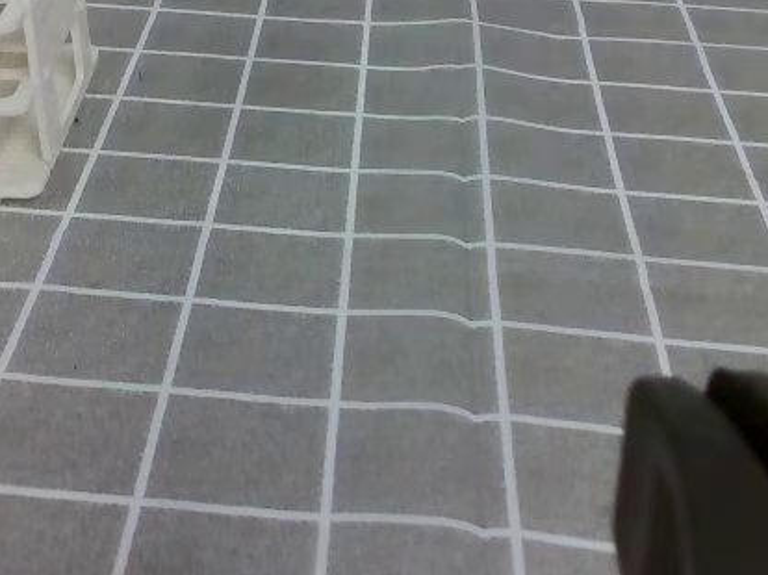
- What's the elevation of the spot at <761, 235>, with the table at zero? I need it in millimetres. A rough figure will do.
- 0 millimetres.
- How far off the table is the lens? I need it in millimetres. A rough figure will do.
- 225 millimetres.
